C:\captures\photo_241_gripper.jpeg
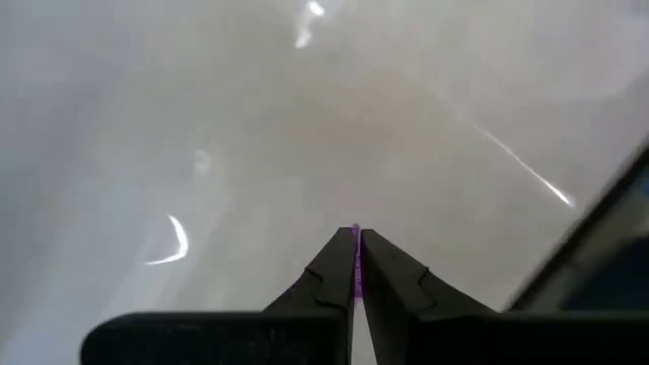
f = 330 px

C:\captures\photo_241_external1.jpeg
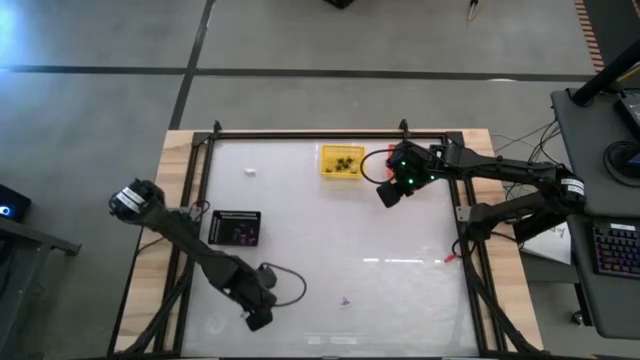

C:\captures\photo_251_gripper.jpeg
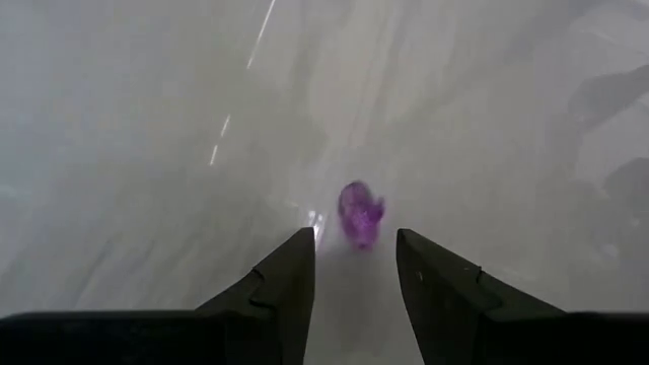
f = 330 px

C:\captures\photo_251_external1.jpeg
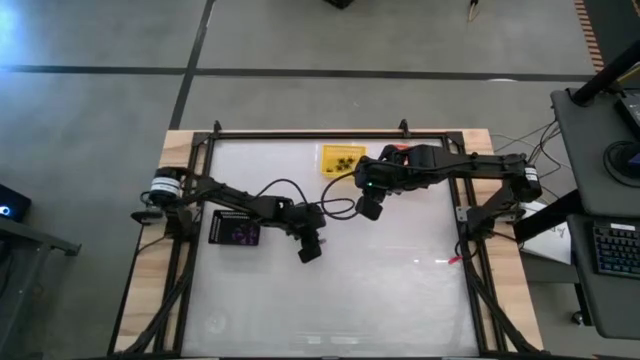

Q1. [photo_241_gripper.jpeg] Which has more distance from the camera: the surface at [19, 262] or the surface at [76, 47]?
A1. The surface at [19, 262], it's more distant.

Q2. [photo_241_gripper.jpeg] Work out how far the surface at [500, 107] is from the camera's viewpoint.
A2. I'd estimate 14.9 centimeters.

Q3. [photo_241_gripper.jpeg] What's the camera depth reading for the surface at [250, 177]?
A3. That's 13.6 centimeters.

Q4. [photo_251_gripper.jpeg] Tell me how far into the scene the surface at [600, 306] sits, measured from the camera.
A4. Roughly 14.6 centimeters from the viewpoint.

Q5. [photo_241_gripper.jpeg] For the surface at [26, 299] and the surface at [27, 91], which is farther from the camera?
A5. The surface at [26, 299] lies farther out.

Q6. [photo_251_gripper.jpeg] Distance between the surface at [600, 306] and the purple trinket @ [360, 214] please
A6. My estimate is 12.0 centimeters.

